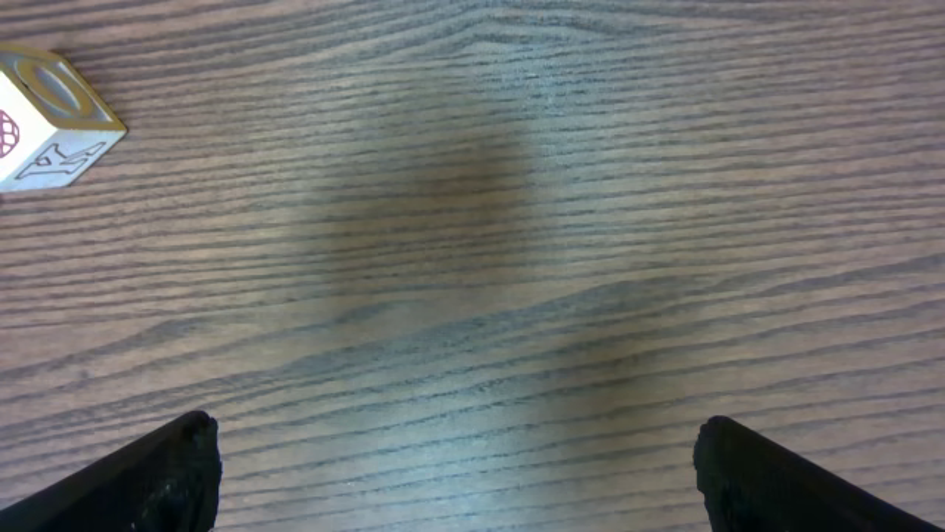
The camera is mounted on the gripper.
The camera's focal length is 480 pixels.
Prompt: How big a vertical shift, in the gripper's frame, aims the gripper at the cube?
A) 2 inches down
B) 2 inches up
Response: B

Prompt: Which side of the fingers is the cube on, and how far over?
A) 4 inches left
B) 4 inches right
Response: A

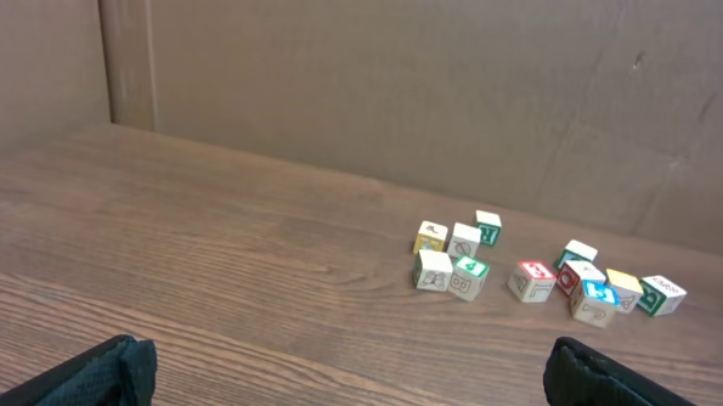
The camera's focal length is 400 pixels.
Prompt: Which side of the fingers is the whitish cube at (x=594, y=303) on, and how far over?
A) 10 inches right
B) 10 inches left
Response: A

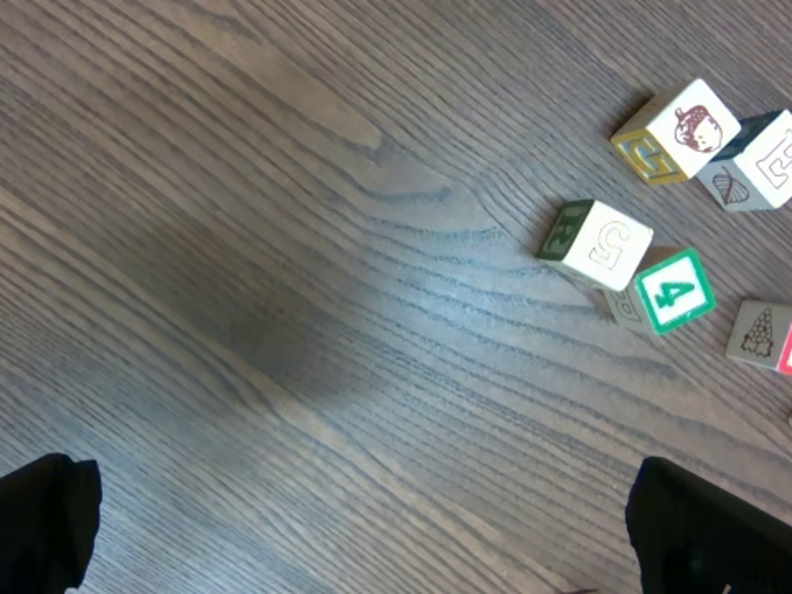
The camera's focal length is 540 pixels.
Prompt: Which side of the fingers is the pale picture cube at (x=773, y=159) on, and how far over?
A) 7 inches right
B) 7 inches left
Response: A

